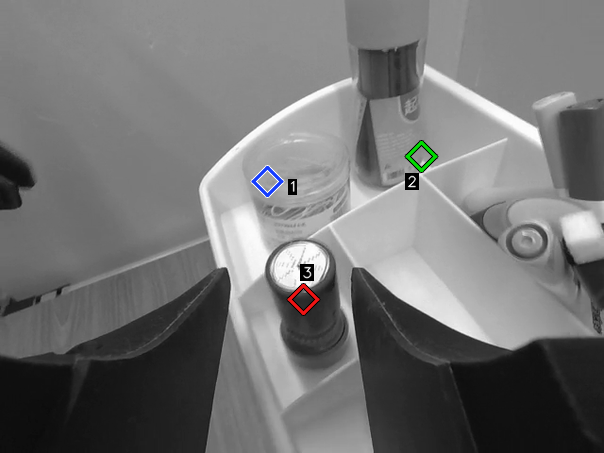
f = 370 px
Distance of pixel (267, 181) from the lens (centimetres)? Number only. 20.7
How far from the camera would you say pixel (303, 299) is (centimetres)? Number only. 13.4
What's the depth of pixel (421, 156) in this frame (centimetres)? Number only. 24.4
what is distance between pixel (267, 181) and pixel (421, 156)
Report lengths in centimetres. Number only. 10.6
